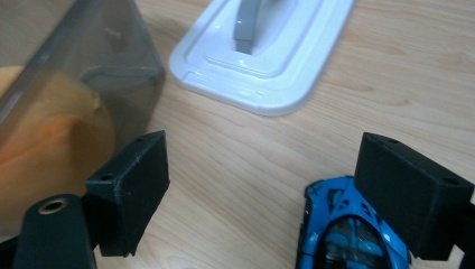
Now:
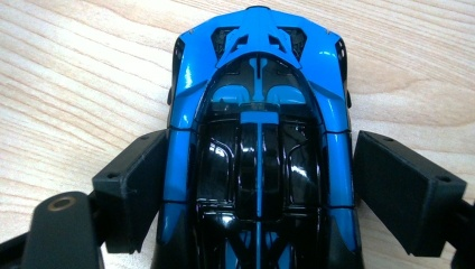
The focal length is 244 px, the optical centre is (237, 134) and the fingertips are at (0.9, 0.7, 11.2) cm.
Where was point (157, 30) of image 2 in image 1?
[285, 171]
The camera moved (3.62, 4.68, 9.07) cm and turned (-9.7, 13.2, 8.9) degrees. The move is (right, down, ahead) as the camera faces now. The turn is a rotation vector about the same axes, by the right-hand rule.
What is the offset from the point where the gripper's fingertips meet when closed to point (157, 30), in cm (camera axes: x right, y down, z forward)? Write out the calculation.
Same point in image 1: (285, 171)
Lens distortion: small
With the camera's turn undone = (285, 171) rotated by (9.7, -13.2, -8.9) degrees = (230, 126)
Shift in y = 126 - 30 = 96 px
Pixels from centre = 126 - 134 = -8 px
Depth = (focal length * move down - pixels from centre * move ahead) / shift = (244 * 4.68 - (-8) * 9.07) / 96 = (1141.92 - (-72.56)) / 96 = 1214.48 / 96 = 12.7 cm
Right of the camera = (x - centre x) * depth / focal length = (157 - 237) * 12.7 / 244 = -4.2 cm
Down from the camera = (y - centre y) * depth / focal length = (30 - 134) * 12.7 / 244 = -5.4 cm
From the fingertips = (right, down, depth) - fingertips = (-4.2, -5.4, 12.7) - (0.9, 0.7, 11.2) = (-5.1, -6.1, 1.5) cm
If I closed now, would that point be between the fingertips? no
